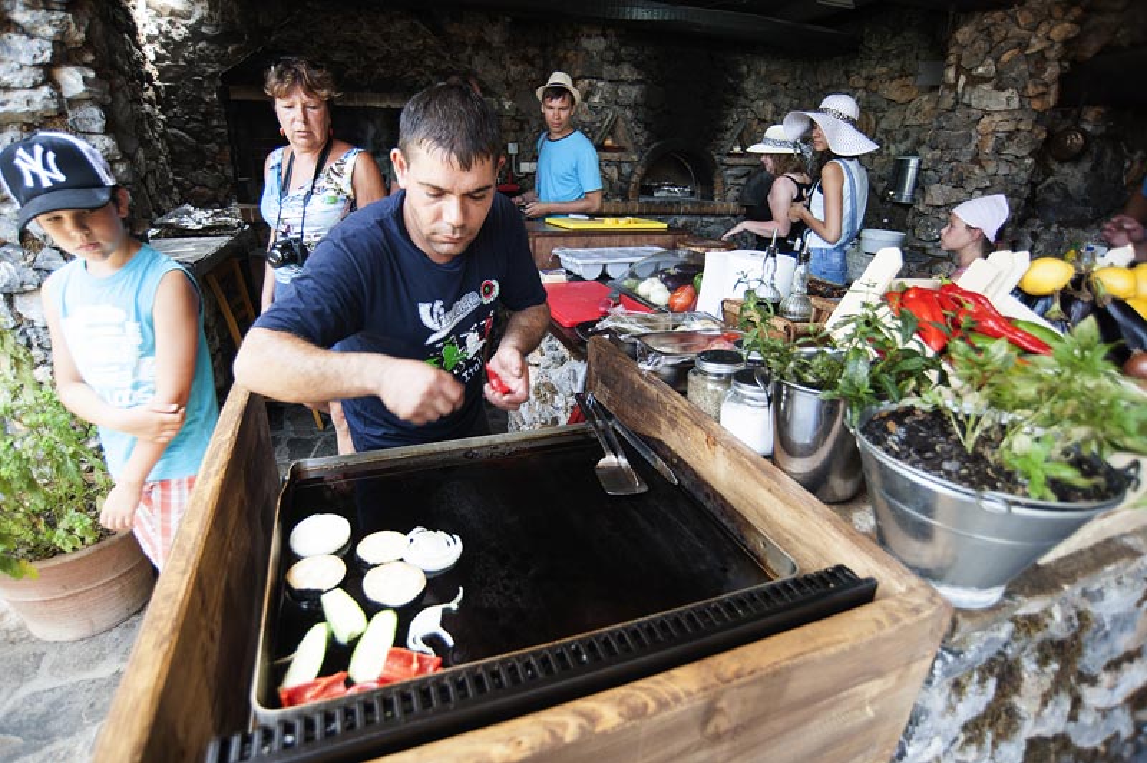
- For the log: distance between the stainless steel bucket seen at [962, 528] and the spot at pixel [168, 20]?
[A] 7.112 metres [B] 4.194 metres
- [B]
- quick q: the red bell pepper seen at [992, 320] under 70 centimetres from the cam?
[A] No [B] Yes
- [A]
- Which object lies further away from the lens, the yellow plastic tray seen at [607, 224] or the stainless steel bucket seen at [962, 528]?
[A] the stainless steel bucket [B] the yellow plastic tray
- [B]
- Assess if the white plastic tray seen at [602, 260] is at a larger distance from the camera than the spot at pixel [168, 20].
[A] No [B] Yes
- [A]
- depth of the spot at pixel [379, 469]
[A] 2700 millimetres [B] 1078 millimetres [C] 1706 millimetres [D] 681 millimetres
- [B]
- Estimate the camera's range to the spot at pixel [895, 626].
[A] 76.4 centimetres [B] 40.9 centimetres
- [A]
